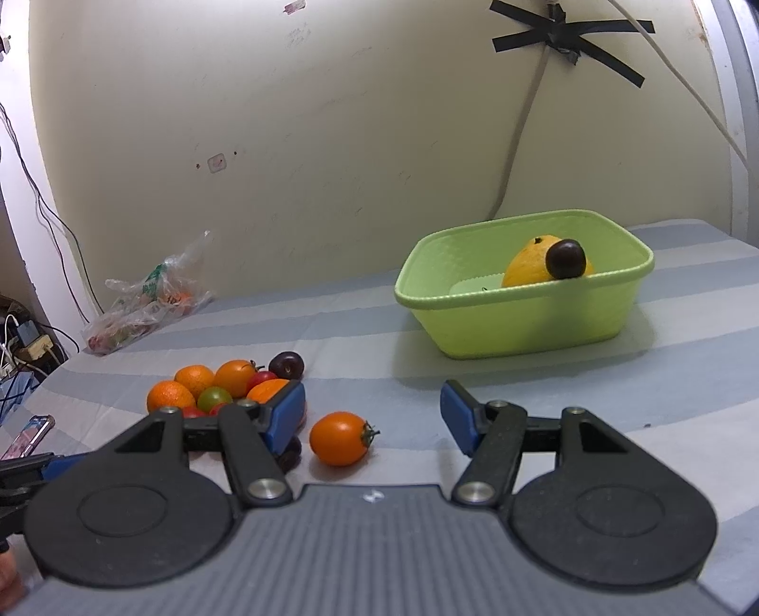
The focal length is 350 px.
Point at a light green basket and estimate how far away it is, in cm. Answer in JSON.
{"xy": [446, 270], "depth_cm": 33.4}
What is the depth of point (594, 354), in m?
0.184
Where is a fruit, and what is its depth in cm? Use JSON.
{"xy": [341, 437], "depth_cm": 16.4}
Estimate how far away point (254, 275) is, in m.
0.539
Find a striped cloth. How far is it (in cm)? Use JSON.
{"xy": [657, 394], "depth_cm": 13.5}
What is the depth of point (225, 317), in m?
0.474
